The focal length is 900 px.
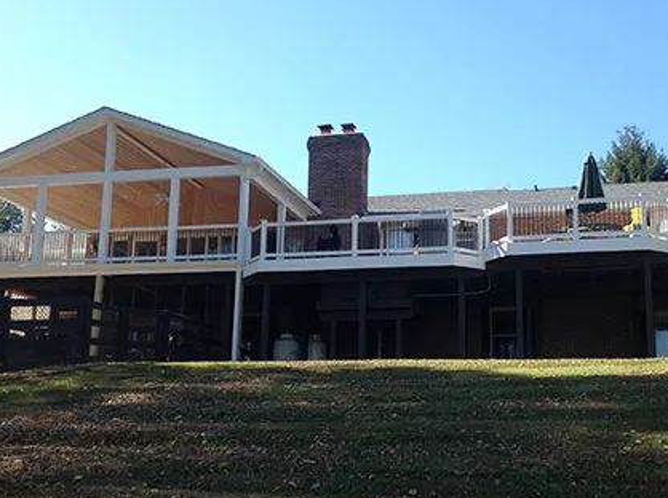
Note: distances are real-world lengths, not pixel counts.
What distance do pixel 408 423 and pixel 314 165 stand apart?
16.5 meters

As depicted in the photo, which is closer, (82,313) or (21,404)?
(21,404)

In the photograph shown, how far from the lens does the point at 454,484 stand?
6464mm

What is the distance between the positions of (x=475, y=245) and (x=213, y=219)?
9172 mm

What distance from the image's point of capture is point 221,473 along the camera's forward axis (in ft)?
23.4

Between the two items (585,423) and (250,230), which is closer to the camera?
(585,423)

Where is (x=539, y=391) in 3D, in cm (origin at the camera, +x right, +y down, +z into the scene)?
(229, 160, 993)

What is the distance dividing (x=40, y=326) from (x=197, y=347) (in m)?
4.32

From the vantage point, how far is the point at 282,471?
7077 millimetres

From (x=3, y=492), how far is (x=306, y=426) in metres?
2.80

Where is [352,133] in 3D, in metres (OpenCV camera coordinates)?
(0.49, -3.07, 24.10)

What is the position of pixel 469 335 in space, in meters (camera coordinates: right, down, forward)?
(3.11, 2.00, 20.62)

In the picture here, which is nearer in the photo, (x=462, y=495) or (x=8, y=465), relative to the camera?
(x=462, y=495)

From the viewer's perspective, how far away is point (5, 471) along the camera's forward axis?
7.37 meters

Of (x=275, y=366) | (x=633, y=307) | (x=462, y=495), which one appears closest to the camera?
(x=462, y=495)

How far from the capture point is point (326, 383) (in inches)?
445

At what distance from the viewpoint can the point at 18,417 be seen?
31.5 feet

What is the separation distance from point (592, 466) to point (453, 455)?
1137mm

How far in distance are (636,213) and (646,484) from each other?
42.0 feet

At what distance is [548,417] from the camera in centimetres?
848

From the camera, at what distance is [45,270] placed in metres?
21.1

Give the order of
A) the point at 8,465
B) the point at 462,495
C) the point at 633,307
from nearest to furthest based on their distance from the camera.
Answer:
the point at 462,495 → the point at 8,465 → the point at 633,307

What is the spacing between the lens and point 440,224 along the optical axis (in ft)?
62.3
